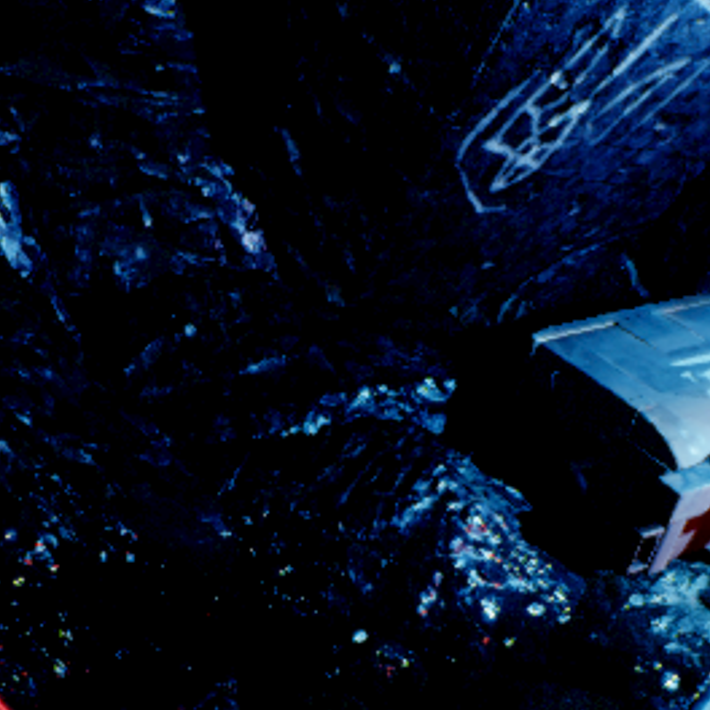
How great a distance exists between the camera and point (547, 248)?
5.10m

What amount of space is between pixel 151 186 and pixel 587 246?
8.19 feet

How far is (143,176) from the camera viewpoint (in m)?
4.15

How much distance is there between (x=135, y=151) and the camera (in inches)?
161

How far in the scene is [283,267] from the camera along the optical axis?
4.71 meters

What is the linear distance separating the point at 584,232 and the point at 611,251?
37cm

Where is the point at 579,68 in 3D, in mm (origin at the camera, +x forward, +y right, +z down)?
(4012, 887, -1106)

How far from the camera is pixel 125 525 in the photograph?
125 inches

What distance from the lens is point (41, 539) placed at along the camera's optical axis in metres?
3.05

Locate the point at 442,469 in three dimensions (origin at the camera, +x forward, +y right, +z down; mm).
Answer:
(3824, 372, 525)

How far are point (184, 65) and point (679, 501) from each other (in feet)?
9.21

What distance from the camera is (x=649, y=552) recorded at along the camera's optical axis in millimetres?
3875

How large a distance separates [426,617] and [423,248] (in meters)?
1.99

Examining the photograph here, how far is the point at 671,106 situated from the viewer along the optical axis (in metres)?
4.46

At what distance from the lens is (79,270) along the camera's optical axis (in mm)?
4120

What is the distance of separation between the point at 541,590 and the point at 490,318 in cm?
192

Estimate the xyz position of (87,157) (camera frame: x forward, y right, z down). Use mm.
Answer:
(4057, -1225, -851)
